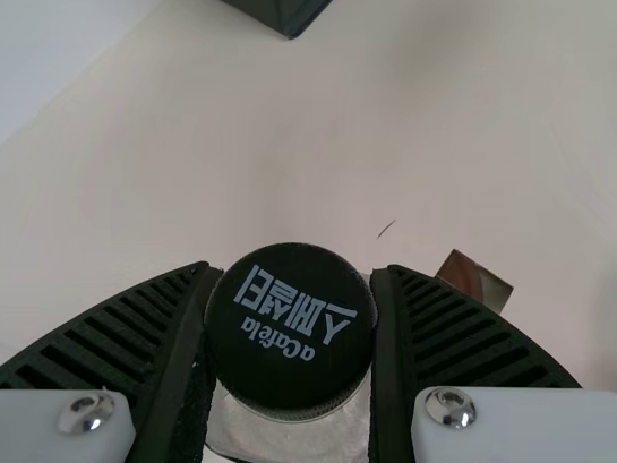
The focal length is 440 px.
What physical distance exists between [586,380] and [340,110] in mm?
310

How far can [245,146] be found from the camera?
0.401 m

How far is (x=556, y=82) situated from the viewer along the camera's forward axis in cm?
43.0

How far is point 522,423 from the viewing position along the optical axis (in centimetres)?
6.3

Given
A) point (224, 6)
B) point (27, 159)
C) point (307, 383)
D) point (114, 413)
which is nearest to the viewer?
point (114, 413)

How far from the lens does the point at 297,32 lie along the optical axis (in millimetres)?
439

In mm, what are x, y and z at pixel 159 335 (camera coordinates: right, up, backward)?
(-31, -22, -94)

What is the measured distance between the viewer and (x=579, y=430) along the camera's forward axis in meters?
0.061

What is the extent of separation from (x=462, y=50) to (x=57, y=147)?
0.396 m

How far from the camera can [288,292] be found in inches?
3.96

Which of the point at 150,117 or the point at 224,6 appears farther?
the point at 224,6

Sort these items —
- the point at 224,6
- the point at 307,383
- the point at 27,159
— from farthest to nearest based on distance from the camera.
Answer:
the point at 224,6 > the point at 27,159 > the point at 307,383

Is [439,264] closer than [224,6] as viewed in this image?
Yes

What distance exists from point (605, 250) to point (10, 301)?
0.494m

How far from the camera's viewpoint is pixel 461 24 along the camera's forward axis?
1.483 ft

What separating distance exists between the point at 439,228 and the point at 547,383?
309 mm

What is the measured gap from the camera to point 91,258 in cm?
36.5

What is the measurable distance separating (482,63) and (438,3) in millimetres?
85

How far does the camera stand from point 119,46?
1.427 ft

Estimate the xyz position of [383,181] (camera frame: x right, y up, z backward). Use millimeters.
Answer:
(67, 44, -391)

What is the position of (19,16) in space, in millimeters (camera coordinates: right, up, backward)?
(-222, 165, -348)

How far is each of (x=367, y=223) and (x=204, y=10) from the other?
27.7 cm

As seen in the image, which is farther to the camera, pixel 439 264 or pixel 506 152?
pixel 506 152
